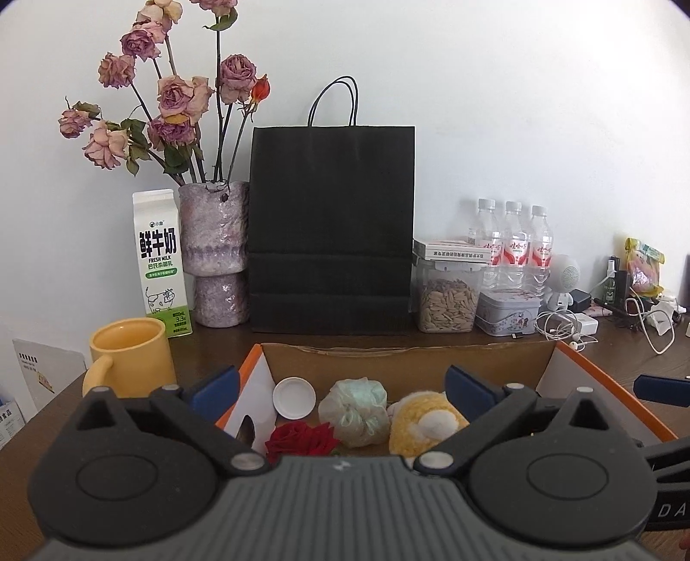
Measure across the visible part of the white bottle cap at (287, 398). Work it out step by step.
Actual span ≈ 4.2 cm
Edges: (272, 398), (316, 398)
Span in pixels = 316 − 272 = 44 px
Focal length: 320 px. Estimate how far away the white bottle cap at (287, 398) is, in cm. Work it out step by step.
Distance from the camera = focal length × actual span ÷ span in pixels = 320 × 4.2 ÷ 44 = 30.5 cm
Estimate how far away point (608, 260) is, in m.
0.588
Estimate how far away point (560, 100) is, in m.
0.508
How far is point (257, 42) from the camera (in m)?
0.481
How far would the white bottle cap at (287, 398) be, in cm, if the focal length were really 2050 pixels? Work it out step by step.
Distance from the camera = focal length × actual span ÷ span in pixels = 2050 × 4.2 ÷ 44 = 195.7 cm
